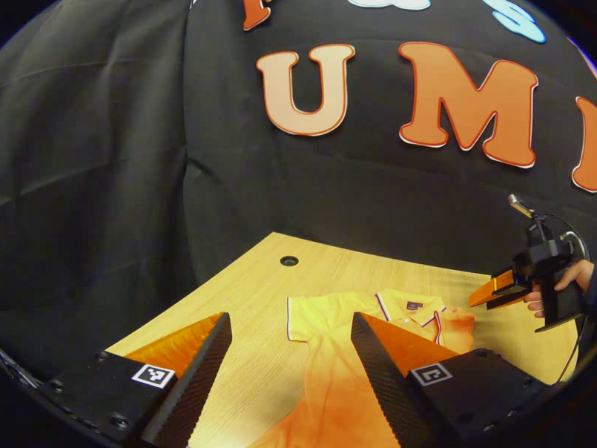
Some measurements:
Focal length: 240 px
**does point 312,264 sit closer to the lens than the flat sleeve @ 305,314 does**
No.

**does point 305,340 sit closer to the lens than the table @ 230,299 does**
Yes.

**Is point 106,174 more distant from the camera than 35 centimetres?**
Yes.

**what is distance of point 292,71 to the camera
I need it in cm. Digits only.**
57

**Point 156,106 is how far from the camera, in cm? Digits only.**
66

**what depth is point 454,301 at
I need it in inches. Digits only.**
20

